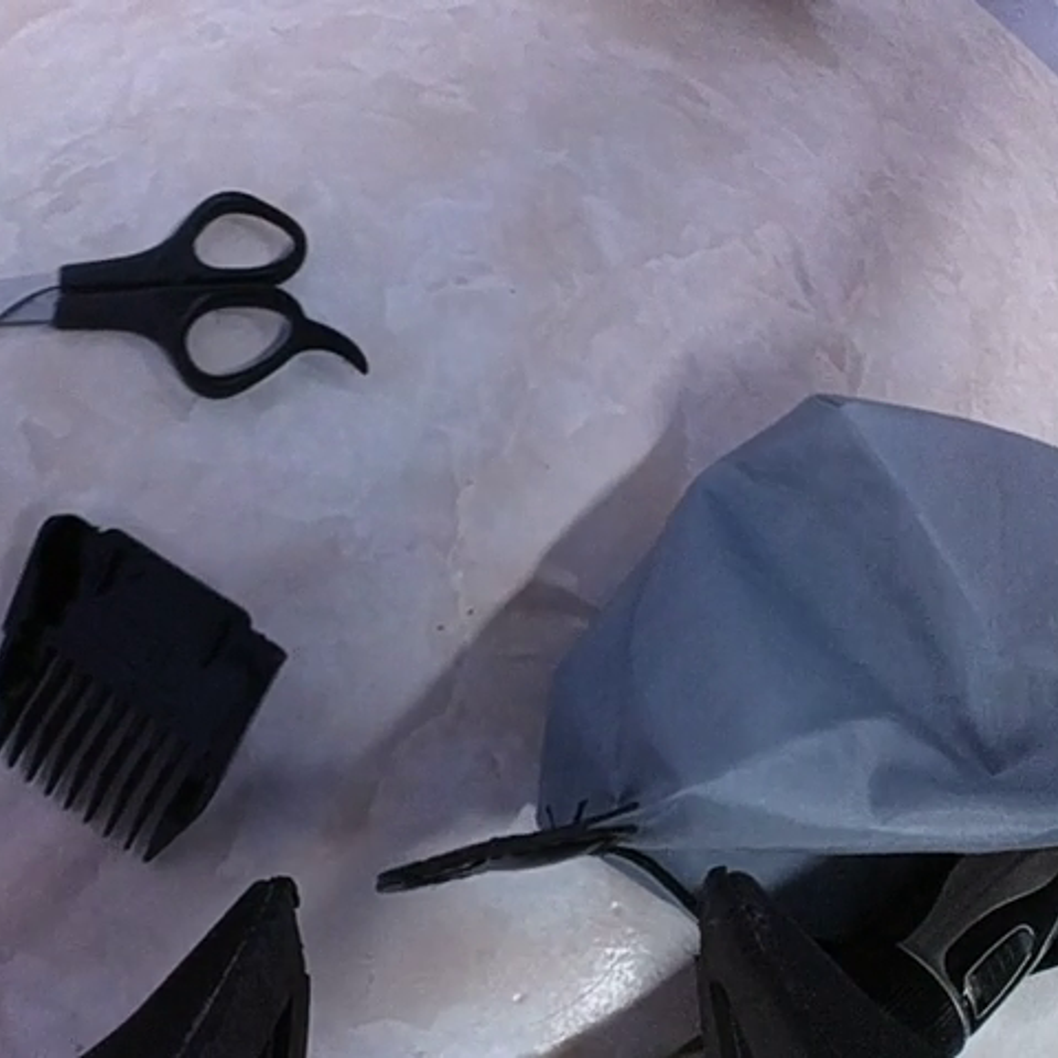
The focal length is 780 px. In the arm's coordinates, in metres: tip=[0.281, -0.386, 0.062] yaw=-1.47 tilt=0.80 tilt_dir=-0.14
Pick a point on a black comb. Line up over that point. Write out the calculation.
Black comb: at (133, 677)
Spot straight below the gripper: (440, 874)
Error right in the picture ~ -0.058 m
Error up in the picture ~ 0.035 m
Picture right, in the arm's axes = (cos(yaw), sin(yaw)) = (cos(-1.47), sin(-1.47)) = (0.101, -0.995)
Picture up, in the arm's axes = (-sin(yaw), cos(yaw)) = (0.995, 0.101)
Move = error right * picture right + error up * picture up = -0.058 * (0.101, -0.995) + 0.035 * (0.995, 0.101) = (0.029, 0.061) m
Target = tip + move = (0.281, -0.386) + (0.029, 0.061) = (0.310, -0.325) m
Distance to move = sqrt(0.029**2 + 0.061**2) = 0.068 m
Lined up already (within 0.02 m)? 0.068 >= 0.02, so no
